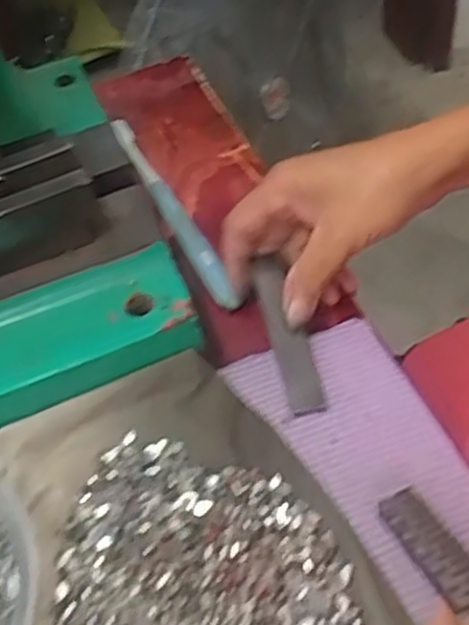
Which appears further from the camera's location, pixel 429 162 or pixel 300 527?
pixel 429 162

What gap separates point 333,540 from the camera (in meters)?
0.341

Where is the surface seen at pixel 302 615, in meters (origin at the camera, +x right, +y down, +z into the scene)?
(0.026, 0.121, 0.322)

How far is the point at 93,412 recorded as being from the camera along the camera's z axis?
0.374m

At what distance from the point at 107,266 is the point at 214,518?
132 millimetres

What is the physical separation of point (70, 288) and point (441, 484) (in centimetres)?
20.0

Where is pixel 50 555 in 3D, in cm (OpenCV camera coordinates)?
(-8.5, 11.0, 35.1)

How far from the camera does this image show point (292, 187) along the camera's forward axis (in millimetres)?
400

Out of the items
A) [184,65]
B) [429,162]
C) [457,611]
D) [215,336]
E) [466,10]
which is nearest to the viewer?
[457,611]

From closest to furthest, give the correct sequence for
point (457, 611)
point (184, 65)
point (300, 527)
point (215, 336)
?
point (457, 611) → point (300, 527) → point (215, 336) → point (184, 65)

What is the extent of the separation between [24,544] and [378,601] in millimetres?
151

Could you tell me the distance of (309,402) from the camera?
0.387 meters

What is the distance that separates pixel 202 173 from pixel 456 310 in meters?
1.046

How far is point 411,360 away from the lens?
0.516 m

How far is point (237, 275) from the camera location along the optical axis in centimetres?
42.4

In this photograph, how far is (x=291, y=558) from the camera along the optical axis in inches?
13.18

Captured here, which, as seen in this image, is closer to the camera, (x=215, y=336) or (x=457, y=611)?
(x=457, y=611)

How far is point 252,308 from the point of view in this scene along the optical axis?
0.436 m

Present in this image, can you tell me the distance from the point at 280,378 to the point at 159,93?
0.928ft

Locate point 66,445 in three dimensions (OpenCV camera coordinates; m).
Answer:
(-0.083, 0.064, 0.369)

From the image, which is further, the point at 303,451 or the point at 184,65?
the point at 184,65

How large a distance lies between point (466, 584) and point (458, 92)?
1623 mm

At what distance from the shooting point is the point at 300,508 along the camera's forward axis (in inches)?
13.84
